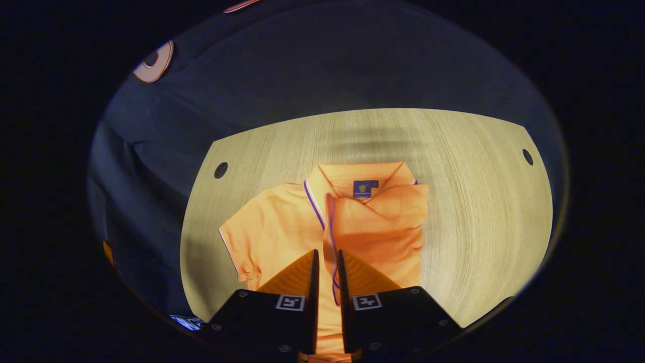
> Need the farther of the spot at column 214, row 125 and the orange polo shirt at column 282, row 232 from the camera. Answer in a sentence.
Comparing the spot at column 214, row 125 with the orange polo shirt at column 282, row 232, the object at greater depth is the spot at column 214, row 125.
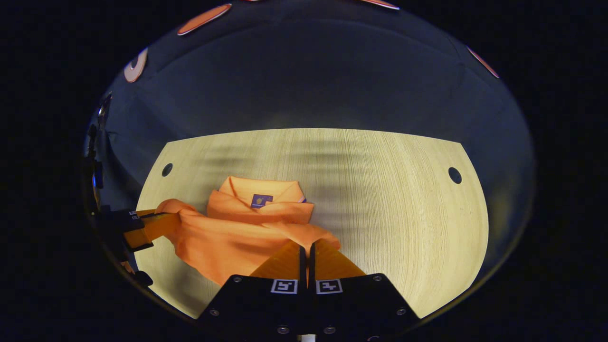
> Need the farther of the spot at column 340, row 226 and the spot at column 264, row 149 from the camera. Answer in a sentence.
Comparing the spot at column 340, row 226 with the spot at column 264, row 149, the object at greater depth is the spot at column 264, row 149.
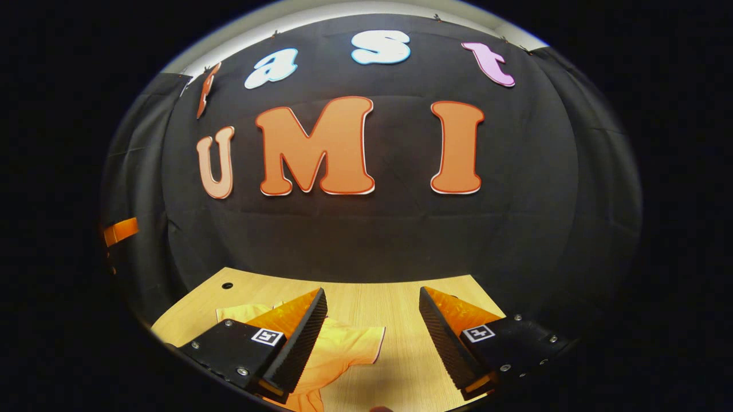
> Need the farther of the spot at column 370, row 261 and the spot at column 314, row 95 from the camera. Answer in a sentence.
Comparing the spot at column 370, row 261 with the spot at column 314, row 95, the object at greater depth is the spot at column 370, row 261.
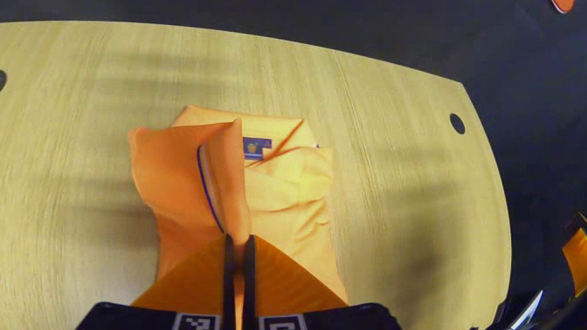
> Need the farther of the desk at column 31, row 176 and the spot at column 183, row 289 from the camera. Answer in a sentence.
Comparing the desk at column 31, row 176 with the spot at column 183, row 289, the object at greater depth is the desk at column 31, row 176.
